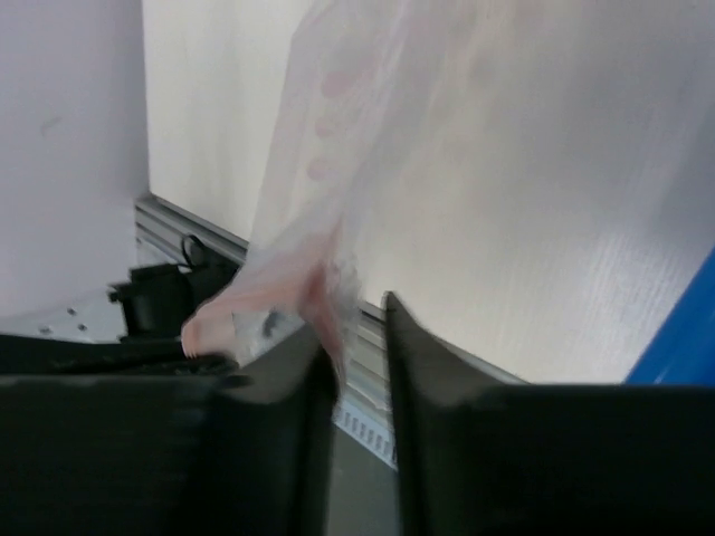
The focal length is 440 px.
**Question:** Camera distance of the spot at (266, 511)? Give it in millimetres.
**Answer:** roughly 62 mm

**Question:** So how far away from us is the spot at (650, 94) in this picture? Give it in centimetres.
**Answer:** roughly 24.3 cm

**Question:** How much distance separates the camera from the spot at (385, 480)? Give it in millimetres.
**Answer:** roughly 443 mm

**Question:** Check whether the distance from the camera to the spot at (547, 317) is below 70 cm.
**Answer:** yes

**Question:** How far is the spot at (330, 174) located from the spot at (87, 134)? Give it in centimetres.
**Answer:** roughly 46.2 cm

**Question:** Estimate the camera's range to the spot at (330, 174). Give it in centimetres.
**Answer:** roughly 42.4 cm

